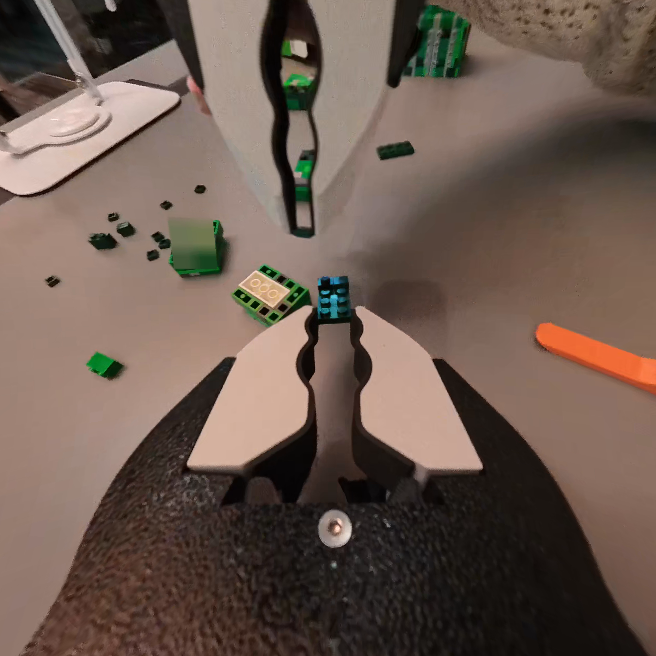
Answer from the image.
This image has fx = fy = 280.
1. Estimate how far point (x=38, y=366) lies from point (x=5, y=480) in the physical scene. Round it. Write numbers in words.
seven centimetres
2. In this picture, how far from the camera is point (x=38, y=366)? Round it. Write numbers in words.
nineteen centimetres
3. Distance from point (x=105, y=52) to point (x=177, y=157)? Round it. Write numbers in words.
three hundred eleven centimetres
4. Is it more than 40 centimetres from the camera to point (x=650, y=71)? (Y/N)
N
